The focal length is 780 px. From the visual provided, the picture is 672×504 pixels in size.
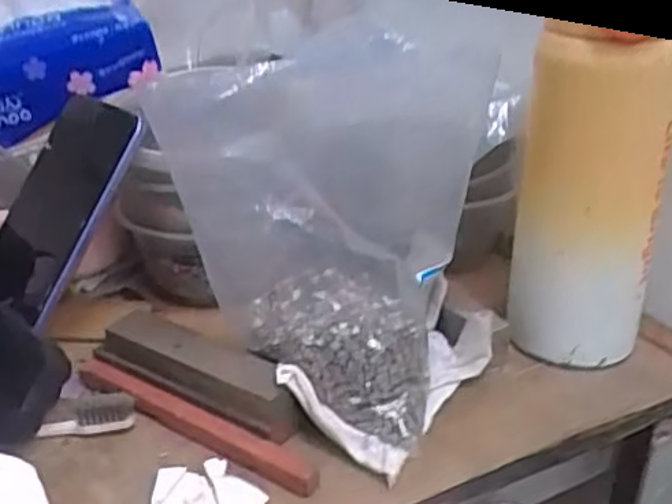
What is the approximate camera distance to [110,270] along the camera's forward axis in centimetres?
50.2

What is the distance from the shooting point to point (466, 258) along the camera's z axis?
50.9cm

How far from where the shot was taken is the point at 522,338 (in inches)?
17.13

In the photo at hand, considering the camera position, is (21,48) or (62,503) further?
(21,48)

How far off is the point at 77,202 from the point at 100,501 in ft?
0.76

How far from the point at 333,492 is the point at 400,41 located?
1.304ft

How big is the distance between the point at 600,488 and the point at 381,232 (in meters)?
0.22

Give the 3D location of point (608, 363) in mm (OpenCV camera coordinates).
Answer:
(147, 60, 428)

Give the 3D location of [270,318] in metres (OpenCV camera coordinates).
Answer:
(-0.034, 0.035, 0.406)

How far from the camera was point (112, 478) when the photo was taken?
35.0cm

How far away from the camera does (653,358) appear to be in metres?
0.43

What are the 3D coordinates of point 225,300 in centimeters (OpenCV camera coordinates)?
(-6.7, 2.9, 47.3)

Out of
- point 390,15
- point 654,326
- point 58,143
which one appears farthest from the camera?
point 390,15

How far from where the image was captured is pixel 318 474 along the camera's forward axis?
34.5cm

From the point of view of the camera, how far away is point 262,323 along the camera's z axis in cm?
41.0

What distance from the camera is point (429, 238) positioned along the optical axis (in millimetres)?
423

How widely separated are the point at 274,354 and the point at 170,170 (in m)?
0.12

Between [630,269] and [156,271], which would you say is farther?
[156,271]

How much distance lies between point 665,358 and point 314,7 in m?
0.35

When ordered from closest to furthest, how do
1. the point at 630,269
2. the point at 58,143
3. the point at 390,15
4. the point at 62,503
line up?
the point at 62,503, the point at 630,269, the point at 58,143, the point at 390,15

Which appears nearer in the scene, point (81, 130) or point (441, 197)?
point (441, 197)

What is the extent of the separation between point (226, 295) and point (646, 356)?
239mm

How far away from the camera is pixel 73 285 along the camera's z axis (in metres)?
0.50
